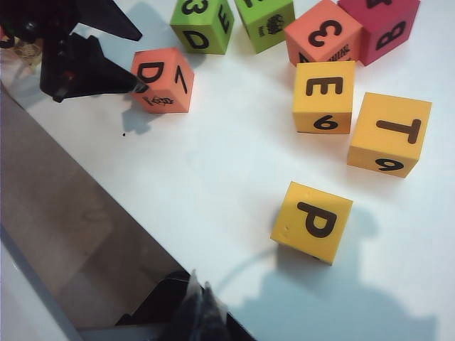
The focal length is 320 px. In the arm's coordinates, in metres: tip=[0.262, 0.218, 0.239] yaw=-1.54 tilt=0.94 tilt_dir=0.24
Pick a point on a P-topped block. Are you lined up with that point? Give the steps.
P-topped block: at (311, 219)
Where the gripper would land if lowered straight down: (287, 294)
Offset right in the picture ≈ 0.027 m
Offset up in the picture ≈ 0.055 m
Picture right, in the arm's axes = (cos(yaw), sin(yaw)) = (cos(-1.54), sin(-1.54)) = (0.031, -1.000)
Picture up, in the arm's axes = (-sin(yaw), cos(yaw)) = (1.000, 0.031)
Move = offset right × picture right + offset up × picture up = 0.027 × (0.031, -1.000) + 0.055 × (1.000, 0.031) = (0.056, -0.025) m
Goal = tip + move = (0.262, 0.218) + (0.056, -0.025) = (0.318, 0.193) m
Distance to move = √(0.056² + (-0.025)²) = 0.061 m
Lined up (within 0.02 m)? 0.061 ≥ 0.02, so no
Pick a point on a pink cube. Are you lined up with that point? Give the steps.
Pink cube: at (386, 20)
Where the gripper would land if lowered straight down: (287, 294)
Offset right in the picture ≈ 0.102 m
Offset up in the picture ≈ 0.229 m
Picture right, in the arm's axes = (cos(yaw), sin(yaw)) = (cos(-1.54), sin(-1.54)) = (0.031, -1.000)
Picture up, in the arm's axes = (-sin(yaw), cos(yaw)) = (1.000, 0.031)
Move = offset right × picture right + offset up × picture up = 0.102 × (0.031, -1.000) + 0.229 × (1.000, 0.031) = (0.232, -0.095) m
Goal = tip + move = (0.262, 0.218) + (0.232, -0.095) = (0.494, 0.123) m
Distance to move = √(0.232² + (-0.095)²) = 0.251 m
Lined up (within 0.02 m)? 0.251 ≥ 0.02, so no
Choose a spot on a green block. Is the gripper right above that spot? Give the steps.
Green block: at (201, 23)
Where the gripper would land if lowered straight down: (287, 294)
Offset right in the picture ≈ -0.074 m
Offset up in the picture ≈ 0.268 m
Picture right, in the arm's axes = (cos(yaw), sin(yaw)) = (cos(-1.54), sin(-1.54)) = (0.031, -1.000)
Picture up, in the arm's axes = (-sin(yaw), cos(yaw)) = (1.000, 0.031)
Move = offset right × picture right + offset up × picture up = -0.074 × (0.031, -1.000) + 0.268 × (1.000, 0.031) = (0.266, 0.082) m
Goal = tip + move = (0.262, 0.218) + (0.266, 0.082) = (0.528, 0.300) m
Distance to move = √(0.266² + 0.082²) = 0.278 m
Lined up (within 0.02 m)? 0.278 ≥ 0.02, so no
